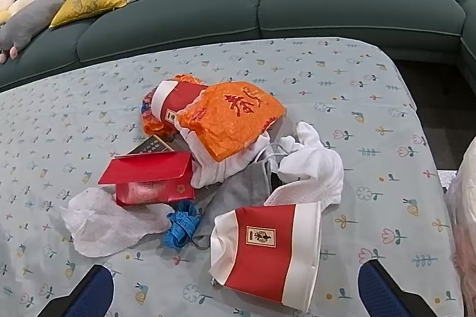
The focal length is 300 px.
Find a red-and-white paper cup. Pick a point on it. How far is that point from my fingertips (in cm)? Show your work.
Where the fingertips would meet: at (232, 254), depth ≈ 13.1 cm
Red-and-white paper cup: at (269, 252), depth ≈ 22.4 cm
Ahead = object depth − fingertip depth = 22.4 − 13.1 = 9.3 cm
Right of the fingertips ≈ 2.8 cm
Down from the fingertips ≈ 2.3 cm
Distance = √(ahead² + right² + down²) = √(9.3² + 2.8² + 2.3²) = 10.0 cm
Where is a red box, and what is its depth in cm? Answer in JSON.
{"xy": [151, 180], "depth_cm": 26.9}
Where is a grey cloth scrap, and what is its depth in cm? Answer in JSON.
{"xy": [244, 188], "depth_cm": 28.4}
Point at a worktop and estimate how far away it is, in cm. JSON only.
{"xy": [36, 132], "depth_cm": 47.9}
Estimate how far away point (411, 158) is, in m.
0.288
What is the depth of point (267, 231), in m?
0.226
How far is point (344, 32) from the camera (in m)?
0.799
